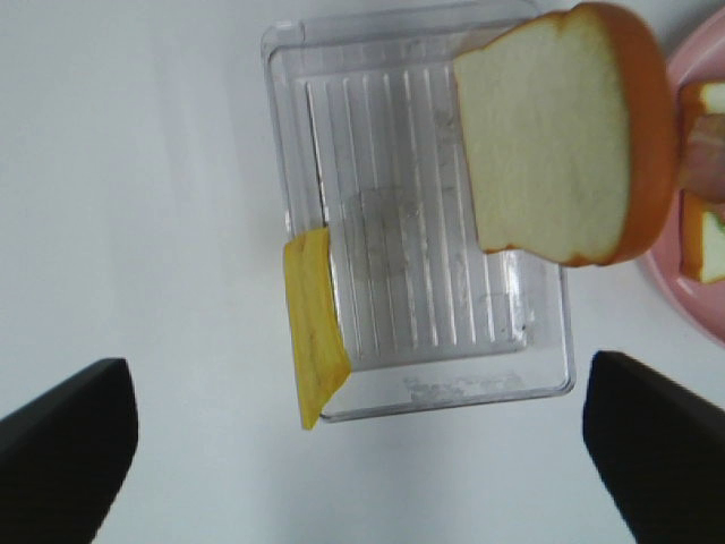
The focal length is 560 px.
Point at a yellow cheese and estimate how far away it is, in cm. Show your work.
Pixel: (323, 367)
Endpoints: (307, 232), (326, 402)
Size in the image = √((326 - 307)² + (402 - 232)²) = 171 px
True size ≈ 8.6 cm
Depth = focal length × true size / size in the image = 560 × 8.6 / 171 = 28.2 cm
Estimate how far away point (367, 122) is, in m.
0.311
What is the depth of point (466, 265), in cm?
32.0
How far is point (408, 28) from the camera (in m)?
0.308
